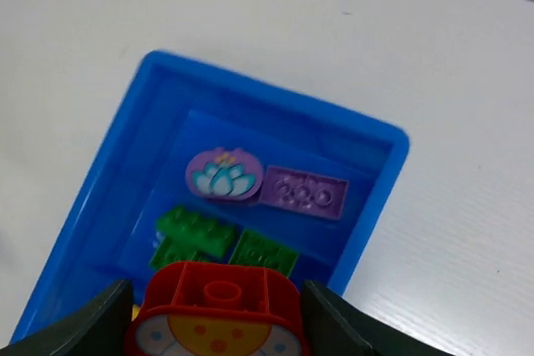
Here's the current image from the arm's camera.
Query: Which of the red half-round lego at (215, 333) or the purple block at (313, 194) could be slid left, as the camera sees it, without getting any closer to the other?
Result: the red half-round lego
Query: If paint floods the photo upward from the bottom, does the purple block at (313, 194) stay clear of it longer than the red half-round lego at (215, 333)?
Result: yes
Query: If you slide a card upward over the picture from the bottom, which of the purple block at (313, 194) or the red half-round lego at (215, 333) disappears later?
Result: the purple block
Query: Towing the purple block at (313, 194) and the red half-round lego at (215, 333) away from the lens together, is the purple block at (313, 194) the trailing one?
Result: no
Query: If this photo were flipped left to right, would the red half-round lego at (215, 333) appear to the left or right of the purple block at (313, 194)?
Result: right
